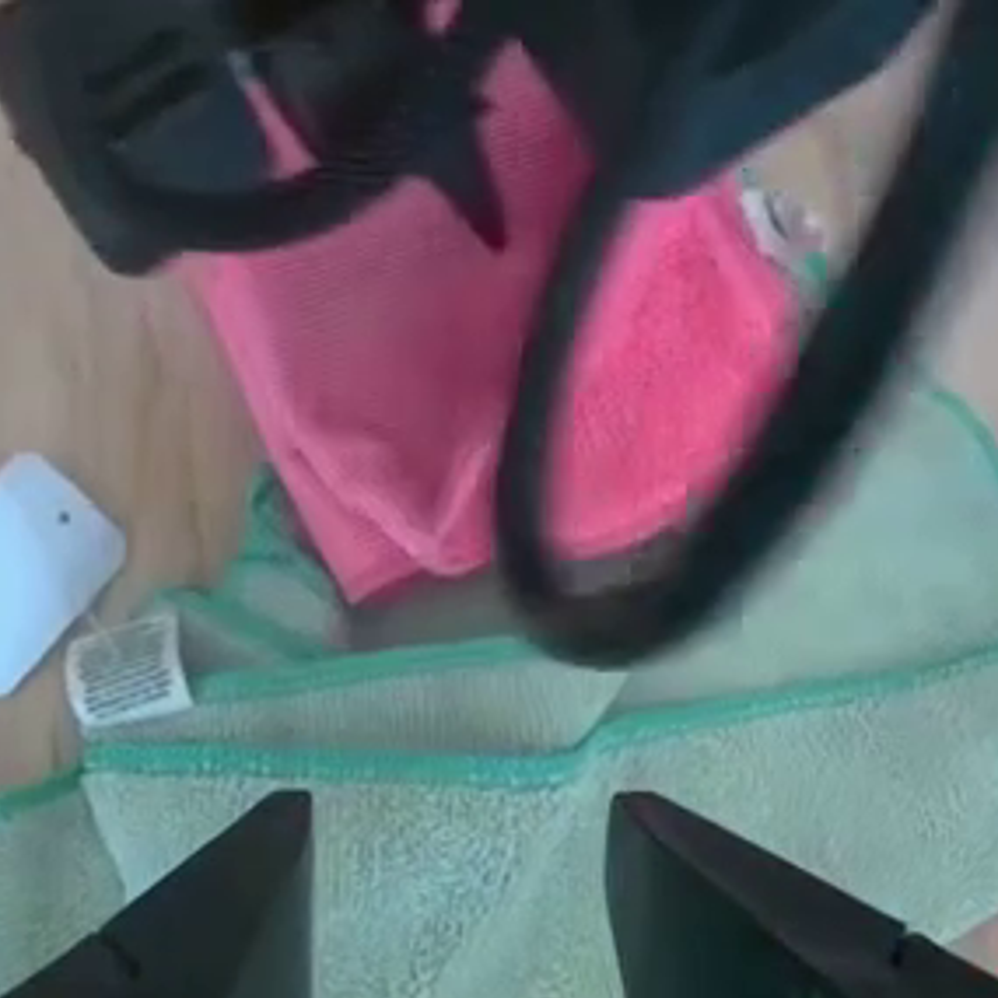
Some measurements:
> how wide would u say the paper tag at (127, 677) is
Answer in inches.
1.0
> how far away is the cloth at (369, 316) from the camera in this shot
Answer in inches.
10.5
